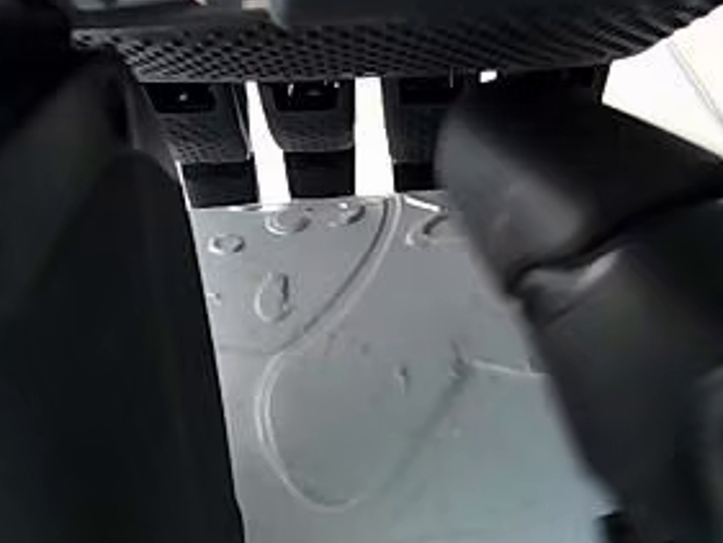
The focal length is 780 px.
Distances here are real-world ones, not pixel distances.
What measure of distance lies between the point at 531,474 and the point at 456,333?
1.8 cm

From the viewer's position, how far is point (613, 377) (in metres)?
0.060

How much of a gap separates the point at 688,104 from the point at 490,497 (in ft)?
2.126

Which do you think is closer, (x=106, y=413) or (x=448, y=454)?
(x=106, y=413)

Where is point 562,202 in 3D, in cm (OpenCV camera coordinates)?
(1.7, -0.6, 6.7)

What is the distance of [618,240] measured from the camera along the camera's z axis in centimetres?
6.1

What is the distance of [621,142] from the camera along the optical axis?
6.8 centimetres

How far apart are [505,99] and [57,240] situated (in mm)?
50

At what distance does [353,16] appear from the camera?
0.057 meters

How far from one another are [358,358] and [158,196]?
1.42 inches

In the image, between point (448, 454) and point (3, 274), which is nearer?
point (3, 274)

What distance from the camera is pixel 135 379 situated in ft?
0.176

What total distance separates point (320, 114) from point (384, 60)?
1.28 inches

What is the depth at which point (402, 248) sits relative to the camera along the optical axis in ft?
0.299

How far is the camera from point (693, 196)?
62 millimetres

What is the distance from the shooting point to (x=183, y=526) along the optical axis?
2.36 inches

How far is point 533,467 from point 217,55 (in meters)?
0.056

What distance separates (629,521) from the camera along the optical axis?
60 mm

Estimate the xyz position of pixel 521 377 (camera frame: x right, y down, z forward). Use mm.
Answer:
(18, 12, 86)

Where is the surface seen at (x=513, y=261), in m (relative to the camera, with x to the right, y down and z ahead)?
(0.014, -0.001, 0.071)

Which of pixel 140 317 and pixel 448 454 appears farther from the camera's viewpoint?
pixel 448 454
